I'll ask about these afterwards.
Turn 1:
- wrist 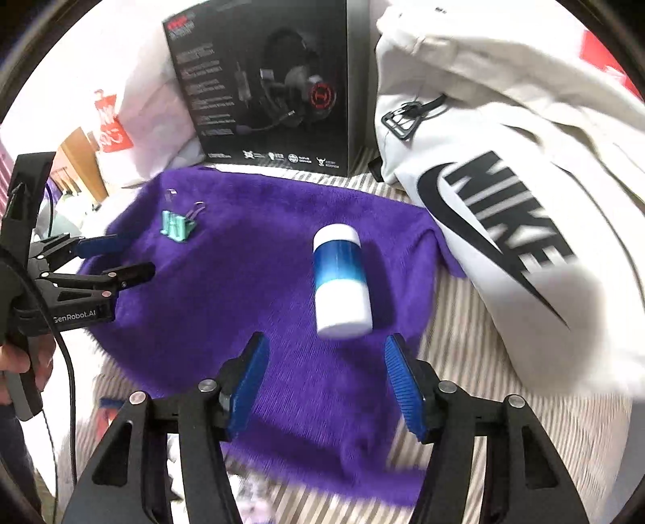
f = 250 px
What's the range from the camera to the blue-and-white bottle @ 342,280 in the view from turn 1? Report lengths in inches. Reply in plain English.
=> Approximately 6.2 inches.
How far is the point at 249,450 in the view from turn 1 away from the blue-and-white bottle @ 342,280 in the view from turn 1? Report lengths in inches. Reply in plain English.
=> I get 4.8 inches.
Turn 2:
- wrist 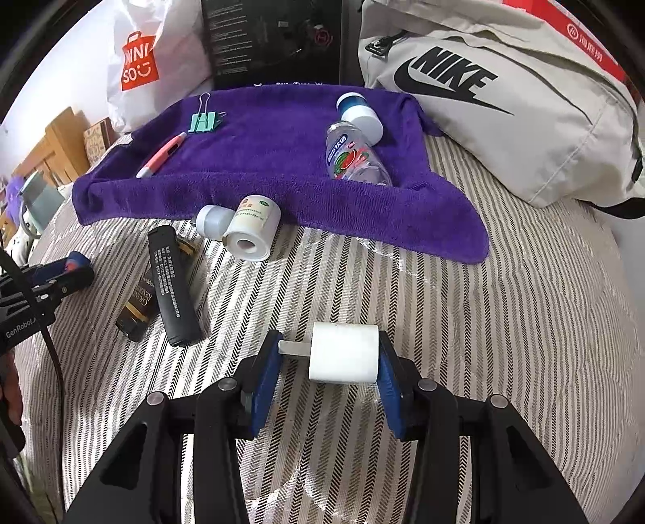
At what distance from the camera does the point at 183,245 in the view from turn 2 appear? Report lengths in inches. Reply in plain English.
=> Estimated at 5.8 inches.
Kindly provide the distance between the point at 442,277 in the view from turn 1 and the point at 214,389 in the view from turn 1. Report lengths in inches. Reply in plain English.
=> I get 7.4 inches.
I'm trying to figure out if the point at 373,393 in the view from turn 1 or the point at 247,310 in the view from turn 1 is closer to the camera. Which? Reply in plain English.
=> That would be the point at 373,393 in the view from turn 1.
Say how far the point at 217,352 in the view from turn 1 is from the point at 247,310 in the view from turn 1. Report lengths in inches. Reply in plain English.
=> I get 1.6 inches.
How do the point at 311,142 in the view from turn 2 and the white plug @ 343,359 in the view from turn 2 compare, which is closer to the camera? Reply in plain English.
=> That would be the white plug @ 343,359 in the view from turn 2.
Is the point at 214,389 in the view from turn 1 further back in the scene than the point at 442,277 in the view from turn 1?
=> no
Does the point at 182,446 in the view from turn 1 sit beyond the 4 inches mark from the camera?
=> no
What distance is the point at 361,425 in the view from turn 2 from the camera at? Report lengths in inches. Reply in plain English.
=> 4.0 inches from the camera.
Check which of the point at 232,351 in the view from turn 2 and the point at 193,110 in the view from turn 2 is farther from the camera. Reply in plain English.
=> That would be the point at 193,110 in the view from turn 2.
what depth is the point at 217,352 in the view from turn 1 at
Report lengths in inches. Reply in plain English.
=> The point at 217,352 in the view from turn 1 sits about 6.6 inches away.
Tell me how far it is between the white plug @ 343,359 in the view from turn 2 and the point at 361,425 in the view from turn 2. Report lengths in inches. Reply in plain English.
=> Estimated: 1.6 inches.
